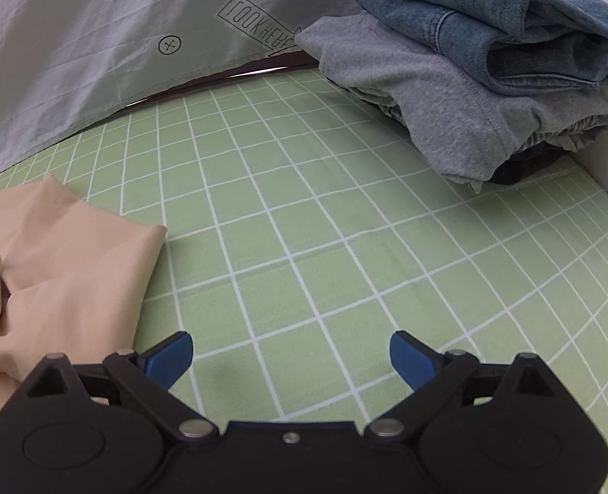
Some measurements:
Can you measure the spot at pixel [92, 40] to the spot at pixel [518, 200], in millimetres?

About 513 mm apart.

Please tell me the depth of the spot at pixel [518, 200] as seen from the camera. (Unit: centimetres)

25.2 cm from the camera.

